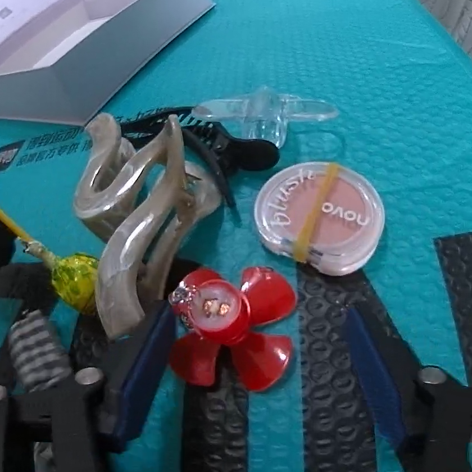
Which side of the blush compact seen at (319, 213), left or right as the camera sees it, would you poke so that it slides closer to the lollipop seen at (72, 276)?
right
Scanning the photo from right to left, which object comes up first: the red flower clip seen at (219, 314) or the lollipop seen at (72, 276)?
the red flower clip
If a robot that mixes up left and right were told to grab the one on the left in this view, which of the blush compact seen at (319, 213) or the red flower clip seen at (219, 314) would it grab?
the blush compact
